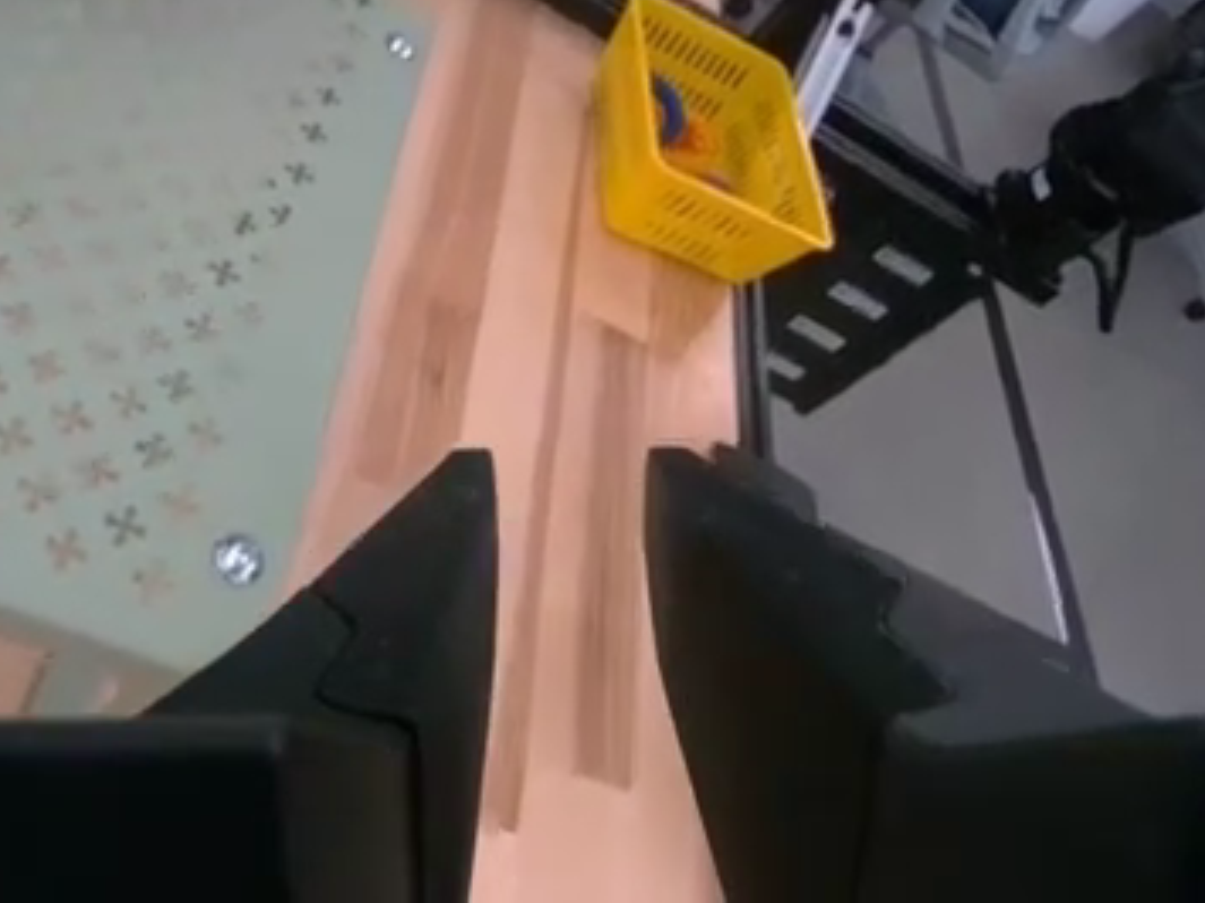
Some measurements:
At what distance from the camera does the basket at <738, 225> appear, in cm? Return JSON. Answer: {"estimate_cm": 54.9}
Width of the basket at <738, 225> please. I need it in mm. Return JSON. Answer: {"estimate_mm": 131}
